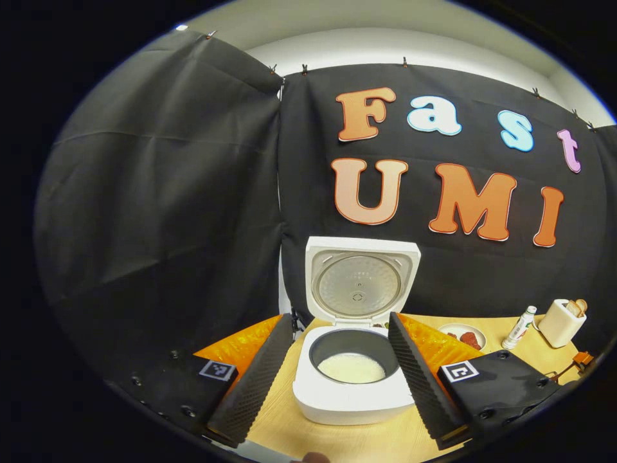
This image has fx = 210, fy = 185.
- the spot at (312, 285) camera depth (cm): 43.4
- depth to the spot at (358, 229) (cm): 82.5
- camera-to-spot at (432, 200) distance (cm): 64.5
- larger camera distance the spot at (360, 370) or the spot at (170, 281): spot at (170, 281)
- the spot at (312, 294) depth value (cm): 44.5
